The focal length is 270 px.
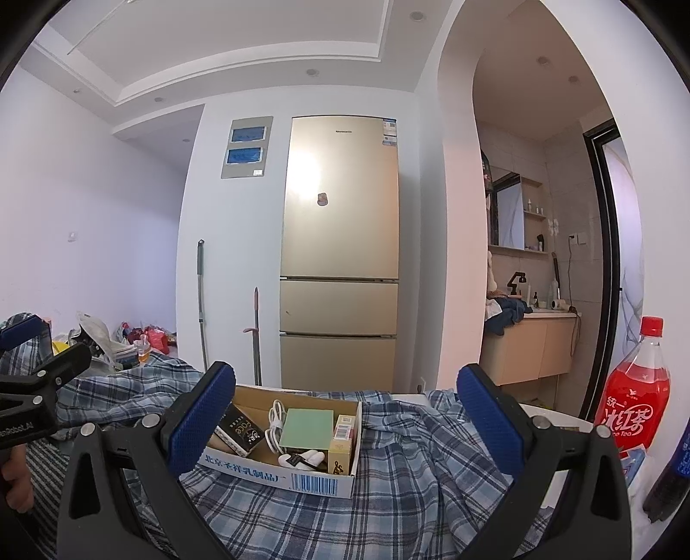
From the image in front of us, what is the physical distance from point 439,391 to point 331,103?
6.519 feet

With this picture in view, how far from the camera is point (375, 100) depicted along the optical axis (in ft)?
5.40

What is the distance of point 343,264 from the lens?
115.0 centimetres

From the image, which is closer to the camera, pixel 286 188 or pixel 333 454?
pixel 333 454

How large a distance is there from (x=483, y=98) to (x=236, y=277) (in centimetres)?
218.3

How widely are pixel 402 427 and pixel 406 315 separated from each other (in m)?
1.38

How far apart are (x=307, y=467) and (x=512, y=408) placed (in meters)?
0.26

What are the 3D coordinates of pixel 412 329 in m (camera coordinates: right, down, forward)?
(0.457, 0.277, 1.705)

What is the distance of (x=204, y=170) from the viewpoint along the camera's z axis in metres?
1.63

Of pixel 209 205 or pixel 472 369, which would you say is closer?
pixel 472 369

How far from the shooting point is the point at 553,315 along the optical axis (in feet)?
3.99

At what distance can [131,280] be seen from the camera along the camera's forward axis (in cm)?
238.7

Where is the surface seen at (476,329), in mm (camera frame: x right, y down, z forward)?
(688, 218, 1241)

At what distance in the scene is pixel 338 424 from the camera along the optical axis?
0.985 feet

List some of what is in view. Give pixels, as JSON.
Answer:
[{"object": "red iced-tea bottle", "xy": [634, 391]}, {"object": "white table", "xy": [556, 420]}]

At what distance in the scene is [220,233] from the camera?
5.417 ft

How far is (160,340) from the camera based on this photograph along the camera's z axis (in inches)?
96.30

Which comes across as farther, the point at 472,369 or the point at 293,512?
the point at 293,512
